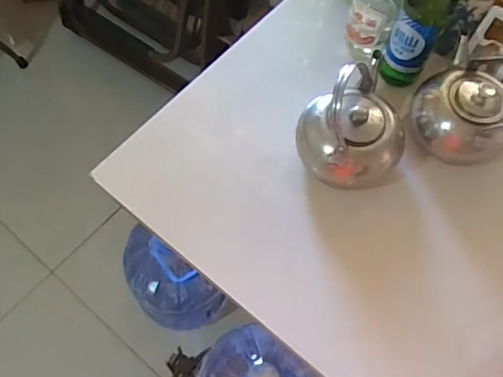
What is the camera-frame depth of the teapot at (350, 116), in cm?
66.3
